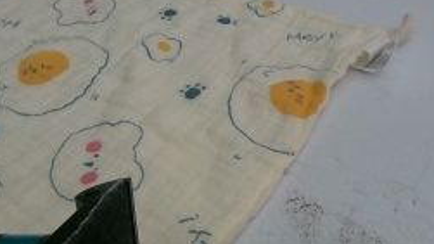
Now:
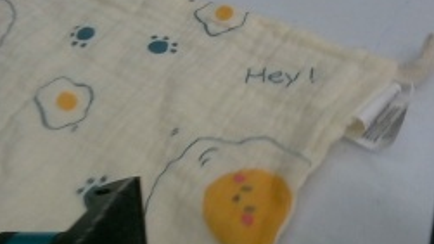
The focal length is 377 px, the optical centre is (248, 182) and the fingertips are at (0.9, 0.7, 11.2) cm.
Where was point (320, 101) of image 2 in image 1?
[339, 46]
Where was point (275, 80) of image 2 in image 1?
[307, 38]
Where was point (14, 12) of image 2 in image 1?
[114, 1]
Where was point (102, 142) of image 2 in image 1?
[193, 67]
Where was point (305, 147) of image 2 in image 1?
[332, 66]
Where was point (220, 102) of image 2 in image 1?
[271, 49]
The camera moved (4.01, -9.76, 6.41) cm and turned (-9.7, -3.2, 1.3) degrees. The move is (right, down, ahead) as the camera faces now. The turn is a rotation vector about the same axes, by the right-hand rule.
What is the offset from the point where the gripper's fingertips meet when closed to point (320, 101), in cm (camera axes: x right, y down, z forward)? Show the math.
In image 1: (339, 46)
Lens distortion: small
Corrected for the turn = (339, 46) rotated by (9.7, 3.2, -1.3) degrees = (366, -37)
Shift in y = -37 - 101 = -138 px
Pixels from centre = -37 - 182 = -219 px
Depth = (focal length × move down - pixels from centre × move ahead) / shift = (377 × (-9.76) - (-219) × 6.41) / (-138) = (-3679.52 - (-1403.79)) / (-138) = -2275.73 / (-138) = 16.5 cm
Right of the camera = (x - centre x) × depth / focal length = (320 - 248) × 16.5 / 377 = 3.2 cm
Down from the camera = (y - centre y) × depth / focal length = (101 - 182) × 16.5 / 377 = -3.5 cm
From the fingertips = (right, down, depth) - fingertips = (3.2, -3.5, 16.5) - (0.9, 0.7, 11.2) = (2.3, -4.2, 5.3) cm
Between the fingers? no
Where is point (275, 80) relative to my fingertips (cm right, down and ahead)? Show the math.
In image 1: (307, 38)
Lens distortion: small
Corrected for the turn = (307, 38) rotated by (9.7, 3.2, -1.3) degrees = (331, -45)
Shift in y = -45 - 80 = -125 px
Pixels from centre = -45 - 182 = -227 px
Depth = (focal length × move down - pixels from centre × move ahead) / shift = (377 × (-9.76) - (-227) × 6.41) / (-125) = (-3679.52 - (-1455.07)) / (-125) = -2224.45 / (-125) = 17.8 cm
Right of the camera = (x - centre x) × depth / focal length = (275 - 248) × 17.8 / 377 = 1.3 cm
Down from the camera = (y - centre y) × depth / focal length = (80 - 182) × 17.8 / 377 = -4.8 cm
From the fingertips = (right, down, depth) - fingertips = (1.3, -4.8, 17.8) - (0.9, 0.7, 11.2) = (0.4, -5.5, 6.6) cm
Between the fingers? no
